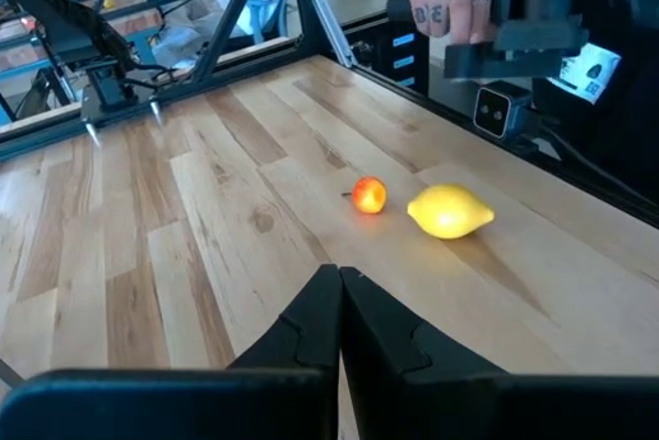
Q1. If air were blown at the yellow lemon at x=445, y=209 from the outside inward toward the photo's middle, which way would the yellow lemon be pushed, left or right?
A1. Left

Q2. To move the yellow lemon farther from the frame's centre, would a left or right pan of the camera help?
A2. Left

